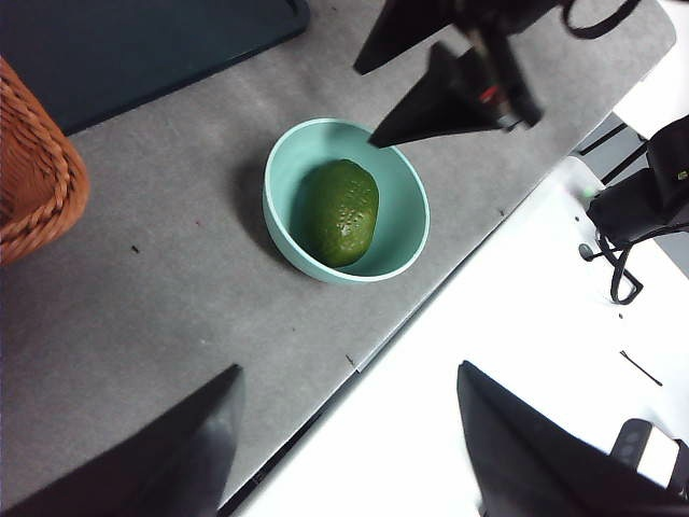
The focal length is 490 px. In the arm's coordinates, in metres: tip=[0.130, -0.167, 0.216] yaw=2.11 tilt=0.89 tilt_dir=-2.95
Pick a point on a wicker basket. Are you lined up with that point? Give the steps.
Wicker basket: pixel (44, 180)
Spot straight below the gripper: (224, 450)
Error right in the picture ≈ -0.112 m
Error up in the picture ≈ 0.118 m
Picture right, in the arm's axes = (cos(yaw), sin(yaw)) = (cos(2.11), sin(2.11)) = (-0.513, 0.858)
Picture up, in the arm's axes = (-sin(yaw), cos(yaw)) = (-0.858, -0.513)
Move = error right × picture right + error up × picture up = -0.112 × (-0.513, 0.858) + 0.118 × (-0.858, -0.513) = (-0.044, -0.157) m
New position = tip + move = (0.130, -0.167) + (-0.044, -0.157) = (0.086, -0.324) m
Distance to move = √((-0.044)² + (-0.157)²) = 0.163 m
Lined up (within 0.02 m)? 0.163 ≥ 0.02, so no
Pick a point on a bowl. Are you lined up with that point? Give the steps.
Bowl: pixel (317, 142)
Spot straight below the gripper: (224, 450)
Error right in the picture ≈ 0.036 m
Error up in the picture ≈ 0.204 m
Picture right, in the arm's axes = (cos(yaw), sin(yaw)) = (cos(2.11), sin(2.11)) = (-0.513, 0.858)
Picture up, in the arm's axes = (-sin(yaw), cos(yaw)) = (-0.858, -0.513)
Move = error right × picture right + error up × picture up = 0.036 × (-0.513, 0.858) + 0.204 × (-0.858, -0.513) = (-0.194, -0.074) m
New position = tip + move = (0.130, -0.167) + (-0.194, -0.074) = (-0.064, -0.241) m
Distance to move = √((-0.194)² + (-0.074)²) = 0.208 m
Lined up (within 0.02 m)? 0.208 ≥ 0.02, so no
